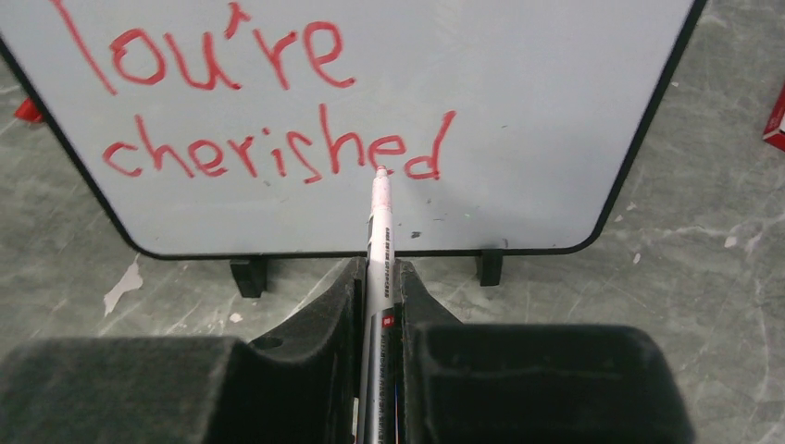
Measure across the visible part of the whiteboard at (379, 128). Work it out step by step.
Real size: about 30.2 cm
Edges: (53, 128), (644, 128)
Apparent size = 644 - 53 = 591 px
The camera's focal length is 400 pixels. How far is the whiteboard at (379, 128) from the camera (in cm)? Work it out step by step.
Depth = focal length * real size / apparent size = 400 * 30.2 / 591 = 20.4 cm
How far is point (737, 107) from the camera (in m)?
0.324
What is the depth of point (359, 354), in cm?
11.0
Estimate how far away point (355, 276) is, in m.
0.127
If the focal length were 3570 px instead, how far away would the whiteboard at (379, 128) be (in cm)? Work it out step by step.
Depth = focal length * real size / apparent size = 3570 * 30.2 / 591 = 182.4 cm
